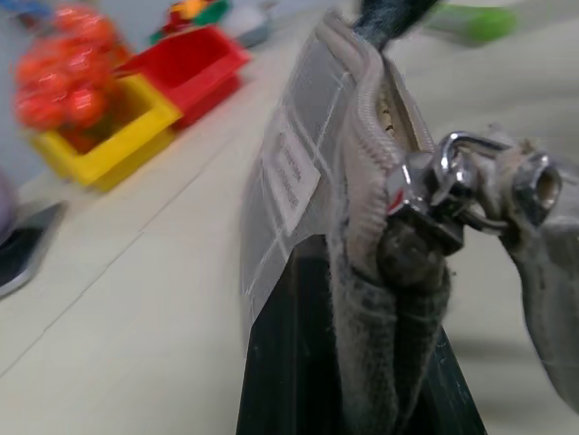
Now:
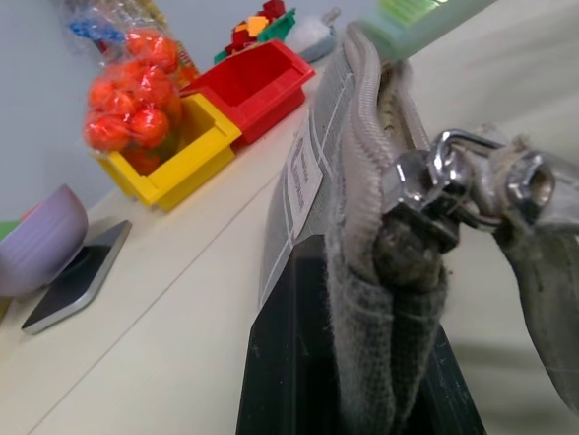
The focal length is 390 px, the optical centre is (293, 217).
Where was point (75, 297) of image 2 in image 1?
[8, 278]
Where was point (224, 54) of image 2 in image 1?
[159, 35]
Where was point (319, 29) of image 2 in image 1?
[255, 16]
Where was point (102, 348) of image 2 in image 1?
[45, 322]
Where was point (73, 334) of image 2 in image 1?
[10, 313]
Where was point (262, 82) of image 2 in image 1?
[200, 66]
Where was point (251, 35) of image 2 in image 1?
[188, 16]
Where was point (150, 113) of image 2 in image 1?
[86, 93]
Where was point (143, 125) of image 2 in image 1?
[79, 105]
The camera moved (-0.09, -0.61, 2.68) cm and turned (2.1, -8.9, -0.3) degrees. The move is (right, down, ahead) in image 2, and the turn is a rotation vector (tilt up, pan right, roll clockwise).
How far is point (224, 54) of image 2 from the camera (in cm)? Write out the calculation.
In image 1: (159, 35)
Lens distortion: small
Without the rotation = (159, 35) rotated by (-2.1, 8.9, 0.3) degrees = (226, 58)
Disparity in y = 58 − 54 = 4 px, too small to triangulate
Estimated depth ≈ 70.3 cm
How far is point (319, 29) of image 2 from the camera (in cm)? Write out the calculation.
In image 1: (255, 16)
Lens distortion: small
Without the rotation = (255, 16) rotated by (-2.1, 8.9, 0.3) degrees = (317, 34)
Disparity in y = 34 − 29 = 5 px, too small to triangulate
Estimated depth ≈ 59.9 cm
